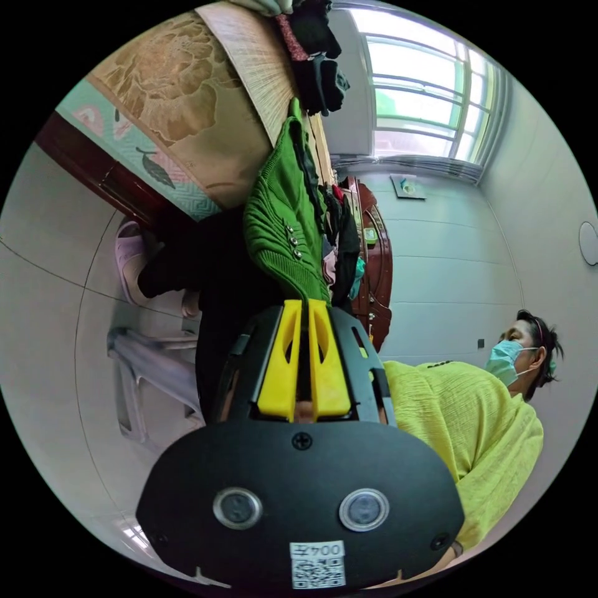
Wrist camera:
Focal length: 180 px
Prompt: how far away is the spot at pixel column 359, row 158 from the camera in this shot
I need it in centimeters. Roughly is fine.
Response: 225 cm

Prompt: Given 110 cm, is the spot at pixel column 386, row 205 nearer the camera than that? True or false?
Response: false

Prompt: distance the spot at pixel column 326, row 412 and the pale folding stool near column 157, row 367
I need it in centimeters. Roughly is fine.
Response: 48 cm

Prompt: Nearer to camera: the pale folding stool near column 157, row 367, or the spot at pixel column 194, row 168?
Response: the spot at pixel column 194, row 168

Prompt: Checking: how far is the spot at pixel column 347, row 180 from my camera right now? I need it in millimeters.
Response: 2307 mm

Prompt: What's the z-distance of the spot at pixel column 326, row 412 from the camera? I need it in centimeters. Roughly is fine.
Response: 6 cm

